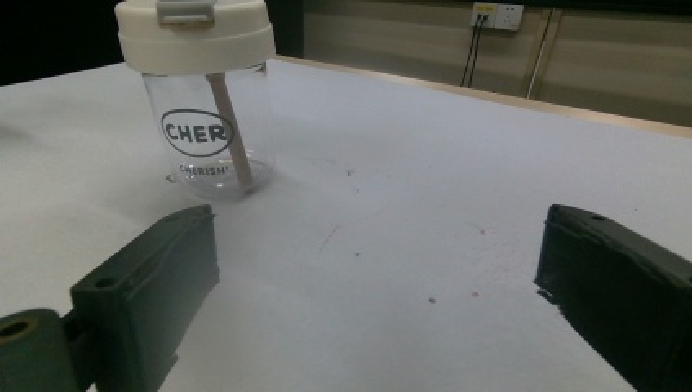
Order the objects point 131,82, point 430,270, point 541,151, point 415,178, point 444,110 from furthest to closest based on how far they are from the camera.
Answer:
point 131,82 > point 444,110 > point 541,151 > point 415,178 > point 430,270

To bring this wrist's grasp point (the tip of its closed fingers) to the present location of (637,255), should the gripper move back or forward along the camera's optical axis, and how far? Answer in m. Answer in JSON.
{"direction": "back", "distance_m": 0.051}

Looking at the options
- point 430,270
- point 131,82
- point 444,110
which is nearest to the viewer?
point 430,270

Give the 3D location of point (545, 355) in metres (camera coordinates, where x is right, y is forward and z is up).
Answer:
(0.083, 0.146, -0.066)

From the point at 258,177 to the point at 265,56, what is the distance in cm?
7.8

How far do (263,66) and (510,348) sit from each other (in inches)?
7.90

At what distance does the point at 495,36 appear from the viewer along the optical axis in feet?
4.287

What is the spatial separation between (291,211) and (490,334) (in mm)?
133

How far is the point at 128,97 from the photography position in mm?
406

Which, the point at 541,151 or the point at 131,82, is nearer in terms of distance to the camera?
the point at 541,151

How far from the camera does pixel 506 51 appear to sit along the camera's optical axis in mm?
1317

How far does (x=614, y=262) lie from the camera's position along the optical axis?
6.5cm

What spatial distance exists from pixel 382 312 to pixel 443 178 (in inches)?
5.15

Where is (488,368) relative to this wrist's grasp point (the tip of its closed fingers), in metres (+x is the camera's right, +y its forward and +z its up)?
(0.049, 0.029, -0.063)

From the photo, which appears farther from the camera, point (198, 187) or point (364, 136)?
point (364, 136)

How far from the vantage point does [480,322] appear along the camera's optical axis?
0.159 metres

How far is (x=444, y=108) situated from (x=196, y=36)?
0.892 ft

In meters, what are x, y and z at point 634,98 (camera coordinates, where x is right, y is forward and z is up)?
(0.987, 1.204, 0.331)

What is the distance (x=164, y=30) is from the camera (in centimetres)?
17.5

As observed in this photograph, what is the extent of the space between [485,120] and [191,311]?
34.0cm

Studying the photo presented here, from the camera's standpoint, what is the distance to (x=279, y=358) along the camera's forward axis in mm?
145

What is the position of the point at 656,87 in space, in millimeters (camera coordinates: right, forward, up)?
(1027, 1161, 356)

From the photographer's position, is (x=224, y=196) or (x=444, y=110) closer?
(x=224, y=196)

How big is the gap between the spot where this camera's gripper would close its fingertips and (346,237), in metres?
0.097

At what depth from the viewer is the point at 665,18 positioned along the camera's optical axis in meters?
1.084

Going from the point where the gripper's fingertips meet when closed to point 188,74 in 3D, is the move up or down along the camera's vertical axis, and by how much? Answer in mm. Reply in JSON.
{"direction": "up", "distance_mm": 70}

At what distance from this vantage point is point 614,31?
1.149m
